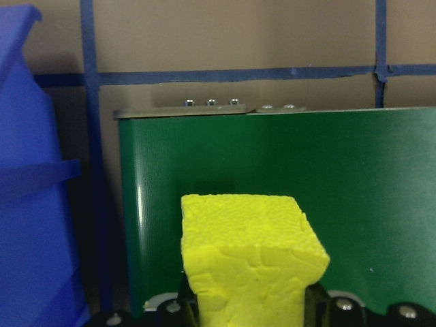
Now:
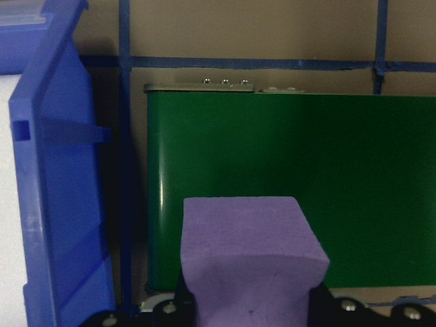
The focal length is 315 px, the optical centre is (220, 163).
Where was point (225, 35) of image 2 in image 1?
[207, 43]
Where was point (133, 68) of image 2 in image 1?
[101, 86]
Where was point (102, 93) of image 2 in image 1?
[67, 118]
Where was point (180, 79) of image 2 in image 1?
[157, 96]
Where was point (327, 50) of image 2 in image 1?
[322, 56]
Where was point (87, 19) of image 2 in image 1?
[43, 31]
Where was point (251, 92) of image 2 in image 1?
[242, 114]
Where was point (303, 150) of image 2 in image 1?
[308, 178]
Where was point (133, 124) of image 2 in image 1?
[105, 151]
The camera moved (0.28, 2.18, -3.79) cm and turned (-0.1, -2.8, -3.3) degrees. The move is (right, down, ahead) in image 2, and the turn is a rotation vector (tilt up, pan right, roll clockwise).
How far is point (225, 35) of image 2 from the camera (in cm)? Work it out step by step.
Same point in image 1: (207, 43)
Lens distortion: small
Corrected for the turn = (207, 43) rotated by (0.1, 2.8, 3.3) degrees = (229, 42)
Parallax in y = 42 - 35 = 7 px, too small to triangulate
Depth by eye ≈ 29.2 cm
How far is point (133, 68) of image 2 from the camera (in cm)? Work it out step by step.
Same point in image 1: (101, 86)
Lens distortion: small
Corrected for the turn = (101, 86) rotated by (0.1, 2.8, 3.3) degrees = (123, 81)
Parallax in y = 81 - 68 = 13 px
Pixels from centre = 81 - 163 = -82 px
Depth = (focal length × move down - pixels from centre × move ahead) / parallax = (315 × 2.18 - (-82) × (-3.79)) / 13 = (686.7 - 310.78) / 13 = 375.92 / 13 = 28.9 cm
